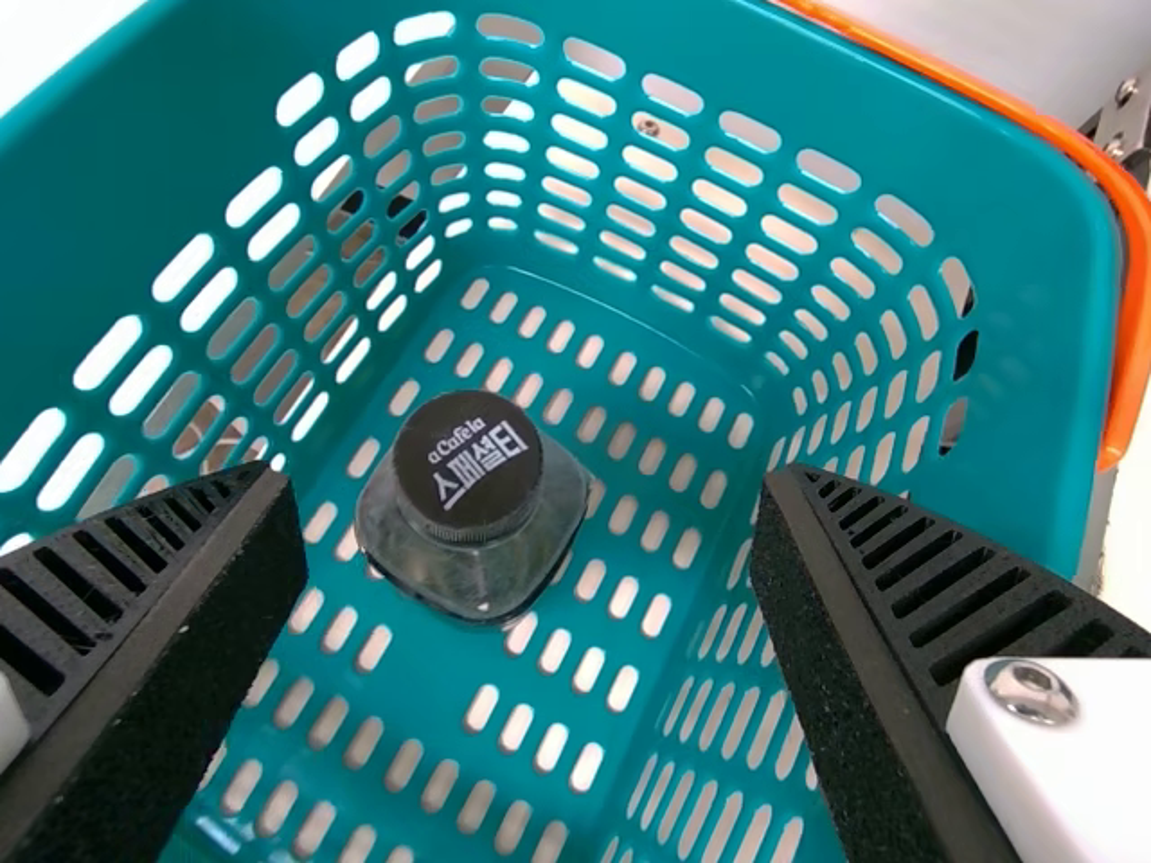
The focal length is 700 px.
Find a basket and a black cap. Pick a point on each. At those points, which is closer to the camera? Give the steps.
Basket: pixel (738, 250), depth: about 31.9 cm
Black cap: pixel (464, 453), depth: about 18.1 cm
Depths: 18.1 < 31.9
Closer to the camera: black cap
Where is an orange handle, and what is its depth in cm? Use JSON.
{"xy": [1133, 331], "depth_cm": 17.4}
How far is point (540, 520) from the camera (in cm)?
20.6
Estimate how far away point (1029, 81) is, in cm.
49.9
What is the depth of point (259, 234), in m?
0.25
